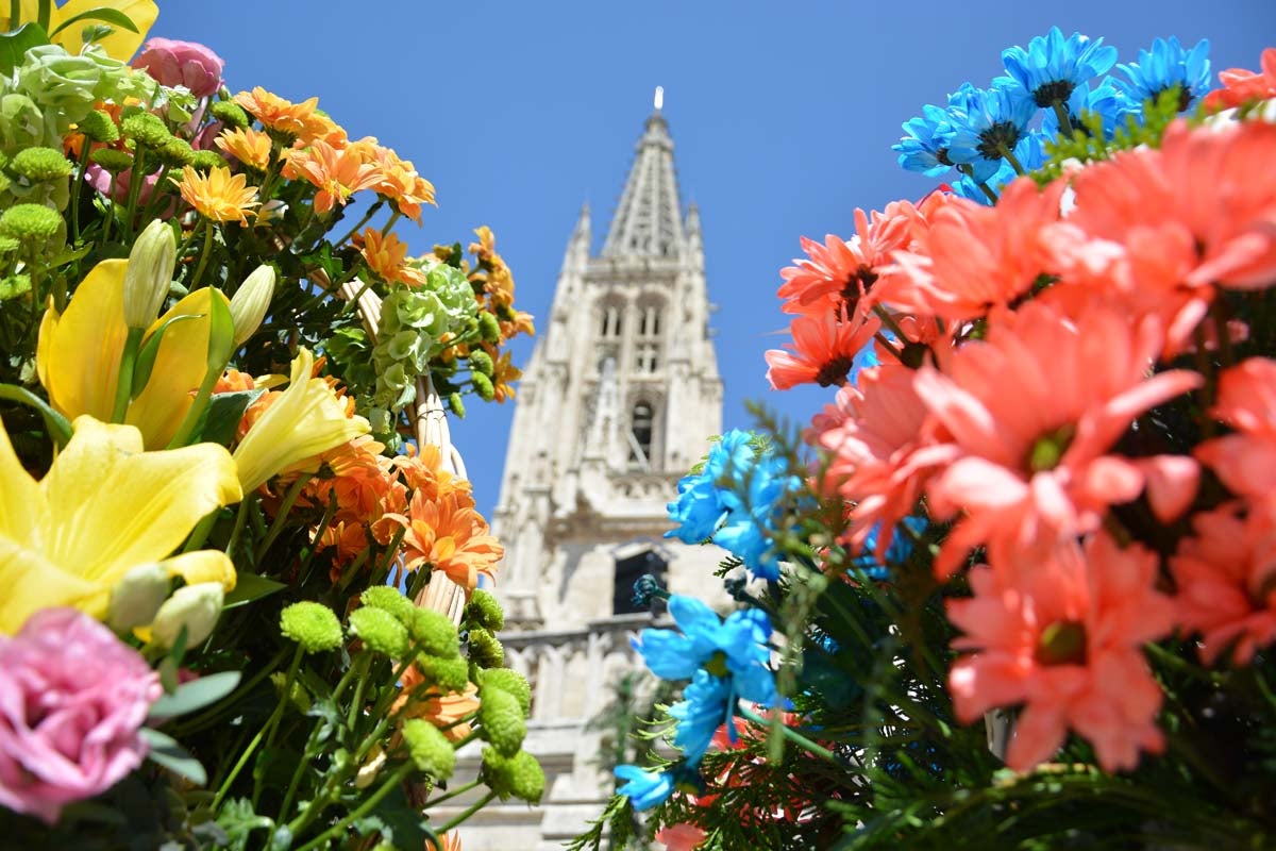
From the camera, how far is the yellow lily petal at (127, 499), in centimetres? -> ~64.5cm
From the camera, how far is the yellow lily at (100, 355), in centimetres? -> ~72.8cm
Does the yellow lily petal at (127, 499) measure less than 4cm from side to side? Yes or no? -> No
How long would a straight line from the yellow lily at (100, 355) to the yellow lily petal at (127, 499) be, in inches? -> ~4.4in
